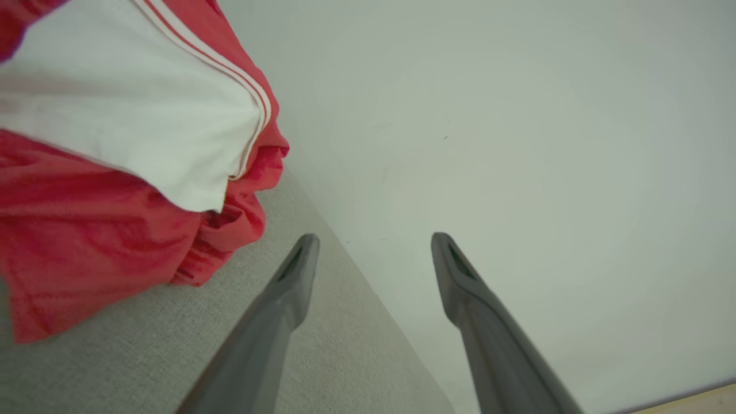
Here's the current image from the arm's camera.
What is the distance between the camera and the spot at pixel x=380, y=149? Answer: About 60 centimetres.
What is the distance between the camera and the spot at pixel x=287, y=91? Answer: About 55 centimetres.
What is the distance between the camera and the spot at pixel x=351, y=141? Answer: About 59 centimetres.
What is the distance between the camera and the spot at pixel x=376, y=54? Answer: About 51 centimetres.
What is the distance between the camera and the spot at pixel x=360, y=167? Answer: About 62 centimetres.
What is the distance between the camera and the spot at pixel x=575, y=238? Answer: About 68 centimetres.
